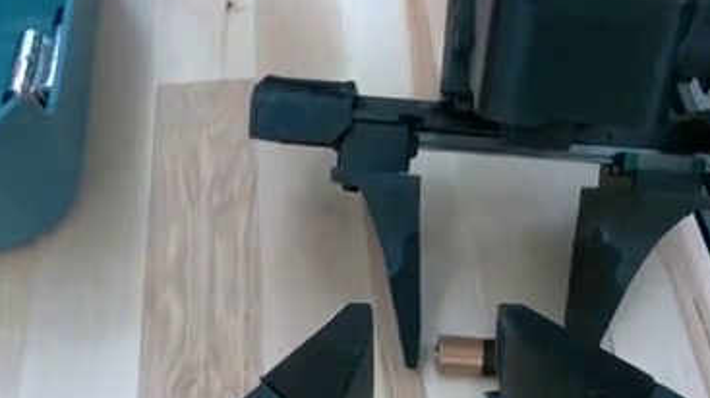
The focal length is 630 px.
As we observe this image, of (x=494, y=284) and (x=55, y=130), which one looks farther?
(x=494, y=284)

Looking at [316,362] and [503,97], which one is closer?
[316,362]

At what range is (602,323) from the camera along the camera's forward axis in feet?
0.724

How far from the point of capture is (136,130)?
28.8 cm

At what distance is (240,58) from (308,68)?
3.4 cm

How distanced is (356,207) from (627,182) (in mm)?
109

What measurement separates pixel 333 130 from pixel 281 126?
0.017 meters

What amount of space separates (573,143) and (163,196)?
0.168m

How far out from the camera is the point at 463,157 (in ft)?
0.925

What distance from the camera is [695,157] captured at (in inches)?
8.34

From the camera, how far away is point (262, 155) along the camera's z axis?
0.926ft

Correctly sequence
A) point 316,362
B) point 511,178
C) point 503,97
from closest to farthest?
point 316,362, point 503,97, point 511,178

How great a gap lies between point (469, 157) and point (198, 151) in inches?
4.76

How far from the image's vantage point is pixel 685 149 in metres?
0.216

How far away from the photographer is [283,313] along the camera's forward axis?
0.805ft

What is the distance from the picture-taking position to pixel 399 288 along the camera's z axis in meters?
0.222

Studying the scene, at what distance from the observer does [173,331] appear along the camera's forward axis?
242 mm

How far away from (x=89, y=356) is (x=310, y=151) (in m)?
0.123

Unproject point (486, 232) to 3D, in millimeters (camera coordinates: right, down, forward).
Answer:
(56, 15, 263)

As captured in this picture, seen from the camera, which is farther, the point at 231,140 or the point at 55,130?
the point at 231,140

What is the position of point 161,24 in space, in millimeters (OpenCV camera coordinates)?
(-97, -87, 321)

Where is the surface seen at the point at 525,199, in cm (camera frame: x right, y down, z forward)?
(7.4, 0.1, 27.1)

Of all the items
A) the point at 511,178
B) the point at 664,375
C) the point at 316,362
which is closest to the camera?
the point at 316,362
